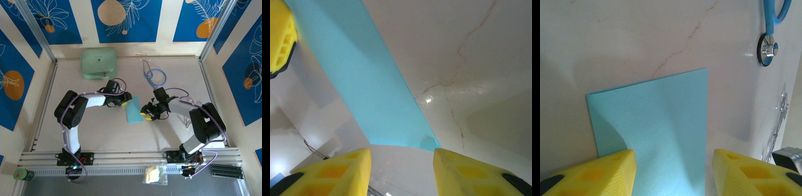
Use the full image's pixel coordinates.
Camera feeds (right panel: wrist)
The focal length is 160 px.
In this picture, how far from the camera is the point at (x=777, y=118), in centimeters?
40 centimeters
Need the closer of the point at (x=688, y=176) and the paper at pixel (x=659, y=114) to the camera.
the paper at pixel (x=659, y=114)
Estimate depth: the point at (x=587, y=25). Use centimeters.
7 centimeters
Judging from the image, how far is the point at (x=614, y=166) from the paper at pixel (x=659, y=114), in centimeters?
4 centimeters
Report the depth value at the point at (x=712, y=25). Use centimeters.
13 centimeters
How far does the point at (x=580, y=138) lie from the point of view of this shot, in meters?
0.07 meters
